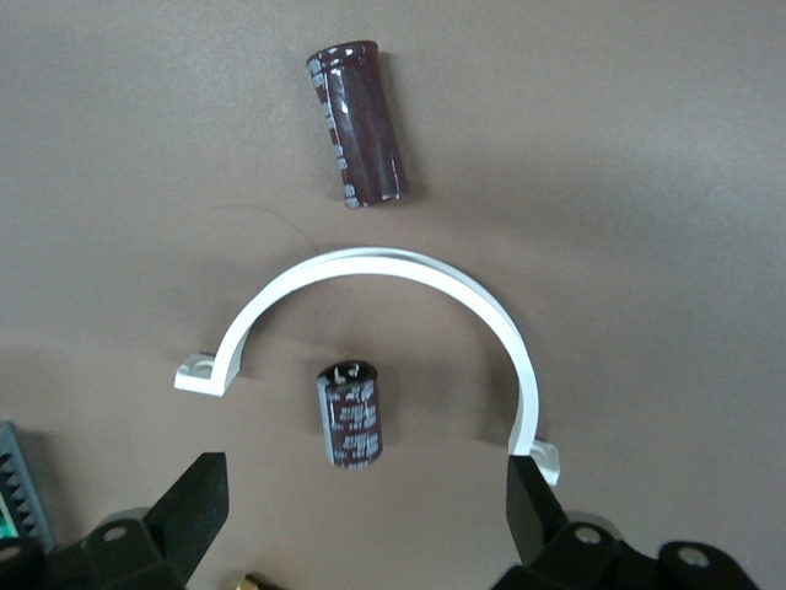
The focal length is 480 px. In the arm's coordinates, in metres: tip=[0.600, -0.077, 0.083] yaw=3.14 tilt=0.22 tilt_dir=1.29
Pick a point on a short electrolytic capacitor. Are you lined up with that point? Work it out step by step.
Short electrolytic capacitor: pixel (351, 414)
Going straight down, the gripper lands at: (387, 368)
Offset right in the image ≈ -0.015 m
Offset up in the image ≈ -0.012 m
Image right, in the arm's axes = (cos(yaw), sin(yaw)) = (cos(3.14), sin(3.14)) = (-1.000, 0.002)
Image up, in the arm's axes = (-sin(yaw), cos(yaw)) = (-0.002, -1.000)
Move = offset right × image right + offset up × image up = -0.015 × (-1.000, 0.002) + (-0.012) × (-0.002, -1.000) = (0.015, 0.012) m
Goal = tip + move = (0.600, -0.077) + (0.015, 0.012) = (0.615, -0.065) m
Length of the move = √(0.015² + 0.012²) = 0.019 m
Lined up (within 0.02 m)? 0.019 < 0.02, so yes
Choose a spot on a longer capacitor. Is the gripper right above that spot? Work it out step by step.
Longer capacitor: pixel (356, 122)
Going straight down, the gripper lands at: (387, 368)
Offset right in the image ≈ -0.006 m
Offset up in the image ≈ 0.120 m
Image right, in the arm's axes = (cos(yaw), sin(yaw)) = (cos(3.14), sin(3.14)) = (-1.000, 0.002)
Image up, in the arm's axes = (-sin(yaw), cos(yaw)) = (-0.002, -1.000)
Move = offset right × image right + offset up × image up = -0.006 × (-1.000, 0.002) + 0.120 × (-0.002, -1.000) = (0.006, -0.120) m
Goal = tip + move = (0.600, -0.077) + (0.006, -0.120) = (0.606, -0.197) m
Length of the move = √(0.006² + (-0.120)²) = 0.120 m
Lined up (within 0.02 m)? 0.120 ≥ 0.02, so no
